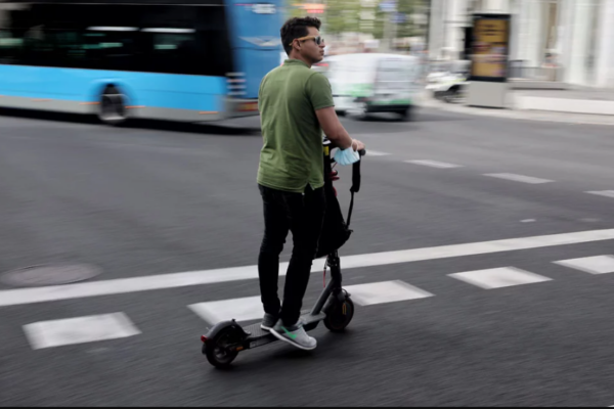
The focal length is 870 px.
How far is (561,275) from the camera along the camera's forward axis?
654cm

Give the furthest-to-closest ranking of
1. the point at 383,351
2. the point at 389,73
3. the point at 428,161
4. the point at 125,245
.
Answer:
the point at 389,73 > the point at 428,161 > the point at 125,245 > the point at 383,351

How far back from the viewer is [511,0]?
3944 cm

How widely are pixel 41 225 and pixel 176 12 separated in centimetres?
954

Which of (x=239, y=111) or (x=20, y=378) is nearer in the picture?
(x=20, y=378)

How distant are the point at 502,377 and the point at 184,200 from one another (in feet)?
19.4

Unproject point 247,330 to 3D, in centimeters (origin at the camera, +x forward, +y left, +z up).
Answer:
(462, 32, -68)

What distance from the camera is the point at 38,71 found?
19.1 metres

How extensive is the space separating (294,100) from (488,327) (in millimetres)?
1921

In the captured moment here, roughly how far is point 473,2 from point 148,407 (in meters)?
42.3

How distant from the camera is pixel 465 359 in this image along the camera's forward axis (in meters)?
4.57

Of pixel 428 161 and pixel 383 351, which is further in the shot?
pixel 428 161

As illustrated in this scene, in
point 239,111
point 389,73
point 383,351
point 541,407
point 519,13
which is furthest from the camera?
point 519,13

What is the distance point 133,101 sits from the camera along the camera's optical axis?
17906 mm

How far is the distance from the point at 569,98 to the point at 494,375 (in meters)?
22.4

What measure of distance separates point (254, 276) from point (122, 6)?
41.1 feet

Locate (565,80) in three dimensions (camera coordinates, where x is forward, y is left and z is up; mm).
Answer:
(35844, -10700, 5148)

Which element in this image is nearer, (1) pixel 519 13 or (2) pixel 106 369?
(2) pixel 106 369

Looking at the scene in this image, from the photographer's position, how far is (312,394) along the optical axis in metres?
4.04

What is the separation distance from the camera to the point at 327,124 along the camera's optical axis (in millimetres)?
4270

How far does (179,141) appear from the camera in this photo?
1578 cm

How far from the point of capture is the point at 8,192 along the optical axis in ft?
32.8

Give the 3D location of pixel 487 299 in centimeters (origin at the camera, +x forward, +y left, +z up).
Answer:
(586, -122, -64)
